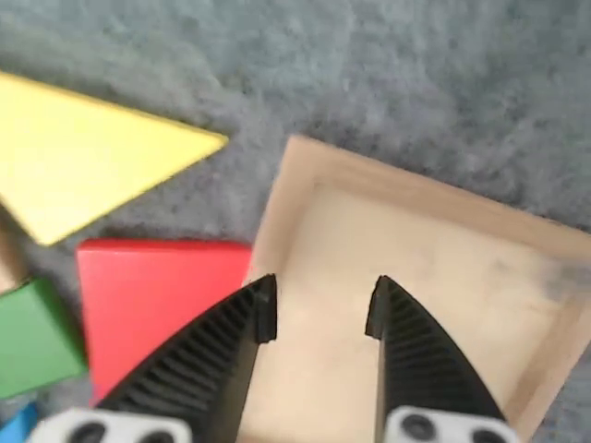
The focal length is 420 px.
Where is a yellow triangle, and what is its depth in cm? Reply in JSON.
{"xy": [78, 154], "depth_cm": 12.9}
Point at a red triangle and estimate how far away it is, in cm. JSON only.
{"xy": [146, 288], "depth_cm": 13.7}
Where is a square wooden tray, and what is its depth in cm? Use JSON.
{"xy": [500, 272], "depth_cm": 14.6}
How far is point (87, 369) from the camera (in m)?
0.15
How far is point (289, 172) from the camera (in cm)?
13.1
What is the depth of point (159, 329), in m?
0.14
